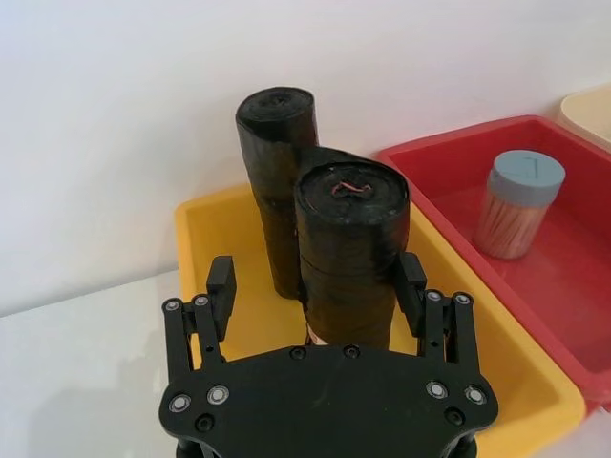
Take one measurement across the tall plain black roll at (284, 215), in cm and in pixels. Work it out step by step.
Physical size ≈ 16.2 cm
Edges: (273, 88), (292, 298)
Size in the image = √((292 - 273)² + (298 - 88)²) = 211 px
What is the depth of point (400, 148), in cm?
35.9
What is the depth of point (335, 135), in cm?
33.5
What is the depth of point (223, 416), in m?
0.096
